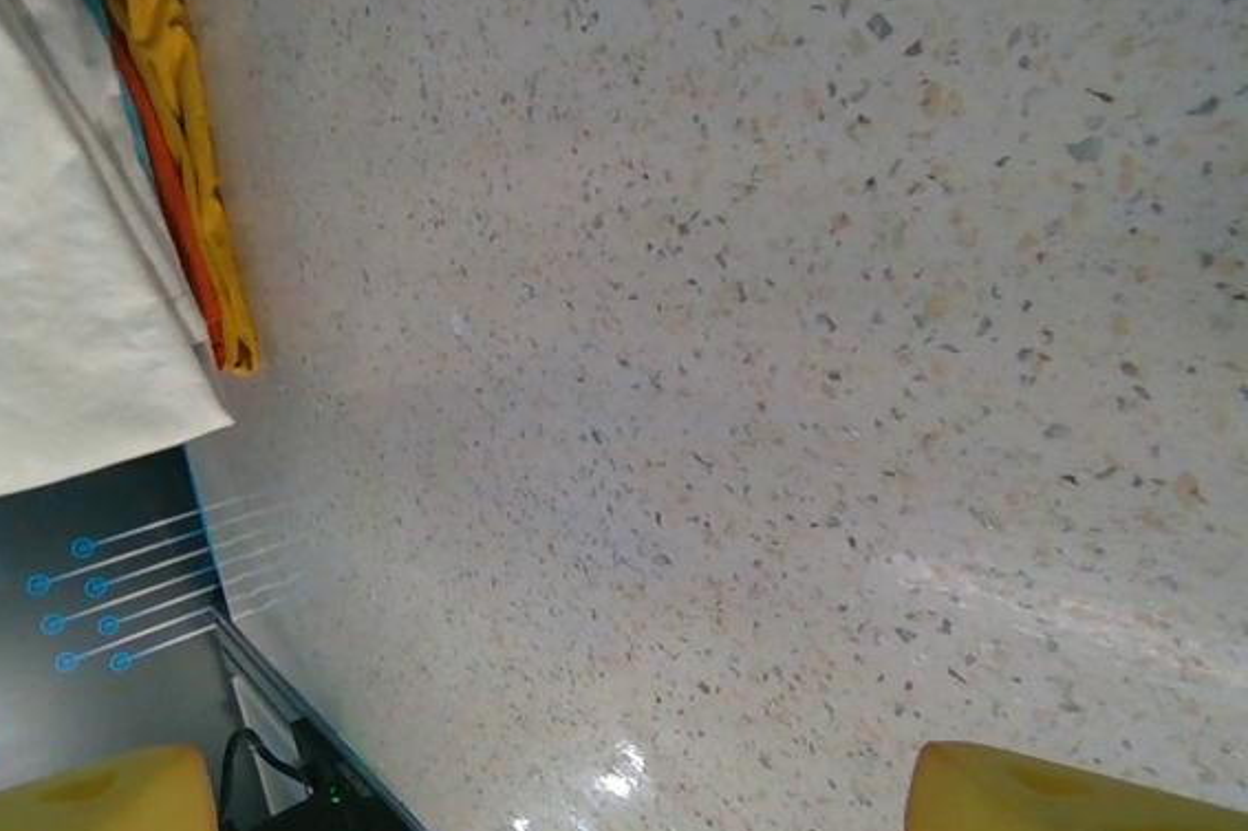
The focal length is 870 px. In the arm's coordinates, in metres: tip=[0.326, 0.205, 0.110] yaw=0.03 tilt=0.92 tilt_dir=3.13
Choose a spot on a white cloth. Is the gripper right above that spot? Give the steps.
White cloth: at (16, 353)
Going straight down, the gripper lands at: (1018, 519)
Error right in the image ≈ -0.398 m
Error up in the image ≈ -0.041 m (measured in the arm's xy plane; from this camera angle, the point appears above the landing spot)
Image right, in the arm's axes = (cos(yaw), sin(yaw)) = (cos(0.03), sin(0.03)) = (1.000, 0.030)
Image up, in the arm's axes = (-sin(yaw), cos(yaw)) = (-0.030, 1.000)
Move = error right × image right + error up × image up = -0.398 × (1.000, 0.030) + (-0.041) × (-0.030, 1.000) = (-0.397, -0.053) m
Goal = tip + move = (0.326, 0.205) + (-0.397, -0.053) = (-0.071, 0.152) m
Distance to move = √((-0.397)² + (-0.053)²) = 0.401 m
Lined up (within 0.02 m)? 0.401 ≥ 0.02, so no
